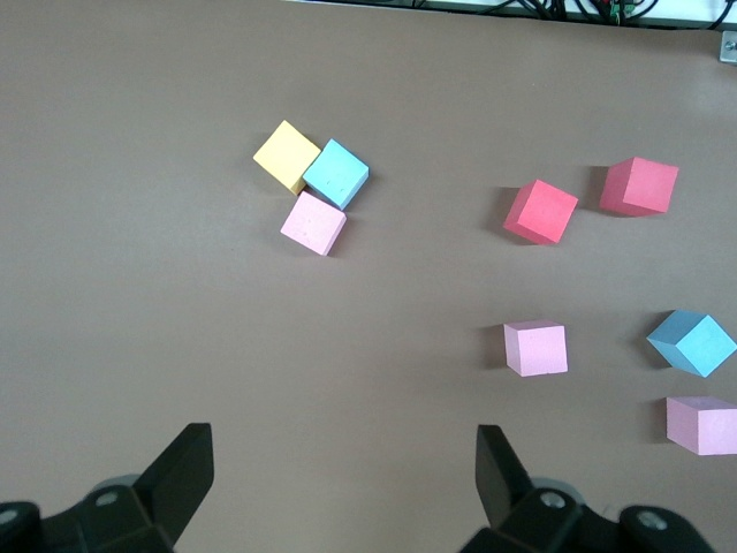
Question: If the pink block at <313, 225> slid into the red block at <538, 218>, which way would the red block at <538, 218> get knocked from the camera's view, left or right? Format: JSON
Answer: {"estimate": "right"}

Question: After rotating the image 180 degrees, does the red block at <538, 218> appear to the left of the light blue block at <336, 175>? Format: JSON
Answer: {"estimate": "yes"}

